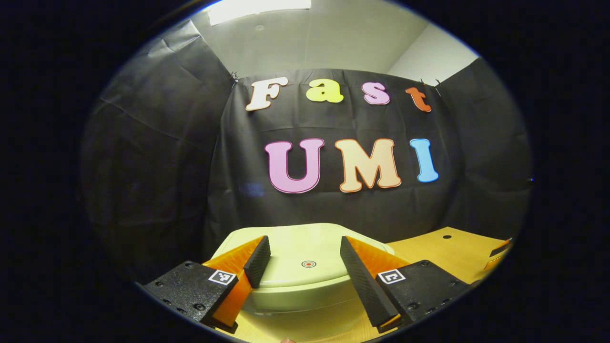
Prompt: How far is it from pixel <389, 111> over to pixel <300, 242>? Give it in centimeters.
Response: 90.7 centimeters

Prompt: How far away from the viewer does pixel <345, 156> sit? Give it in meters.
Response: 0.705 meters

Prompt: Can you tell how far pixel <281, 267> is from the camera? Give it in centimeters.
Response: 11.6 centimeters

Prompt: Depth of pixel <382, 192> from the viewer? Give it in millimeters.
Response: 667 millimeters

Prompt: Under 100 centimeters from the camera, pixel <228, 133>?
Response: yes

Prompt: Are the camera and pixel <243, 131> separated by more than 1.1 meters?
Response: no

